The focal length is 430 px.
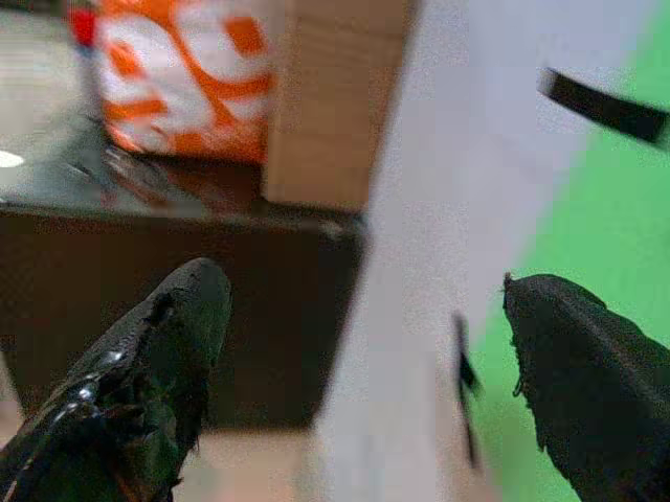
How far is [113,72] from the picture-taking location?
72.5 cm

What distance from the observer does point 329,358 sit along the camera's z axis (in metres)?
0.810

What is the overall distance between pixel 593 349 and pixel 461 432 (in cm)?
35.2

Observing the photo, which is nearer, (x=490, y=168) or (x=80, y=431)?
(x=80, y=431)

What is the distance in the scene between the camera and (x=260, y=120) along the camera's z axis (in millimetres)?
753

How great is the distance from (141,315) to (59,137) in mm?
905

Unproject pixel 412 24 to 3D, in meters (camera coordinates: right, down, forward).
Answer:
(0.106, -0.304, 0.573)

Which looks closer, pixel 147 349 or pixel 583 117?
pixel 147 349

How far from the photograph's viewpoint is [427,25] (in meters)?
0.545

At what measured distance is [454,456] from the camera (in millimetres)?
391

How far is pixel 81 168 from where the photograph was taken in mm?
714

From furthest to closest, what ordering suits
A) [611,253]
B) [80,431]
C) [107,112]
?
[107,112], [611,253], [80,431]

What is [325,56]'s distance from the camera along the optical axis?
58.4 cm

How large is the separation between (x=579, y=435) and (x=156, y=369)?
73mm

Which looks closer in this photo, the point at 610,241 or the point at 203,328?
the point at 203,328

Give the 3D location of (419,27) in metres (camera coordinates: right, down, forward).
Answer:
(0.114, -0.298, 0.570)

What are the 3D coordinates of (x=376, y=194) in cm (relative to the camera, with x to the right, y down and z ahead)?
(6.8, -8.9, 70.0)

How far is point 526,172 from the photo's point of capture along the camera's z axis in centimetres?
32.3

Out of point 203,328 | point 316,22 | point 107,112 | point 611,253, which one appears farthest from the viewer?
point 107,112

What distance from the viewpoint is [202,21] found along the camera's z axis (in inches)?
26.09

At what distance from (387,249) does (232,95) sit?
1.231 ft

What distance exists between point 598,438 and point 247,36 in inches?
28.94

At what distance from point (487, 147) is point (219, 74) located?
0.500 metres
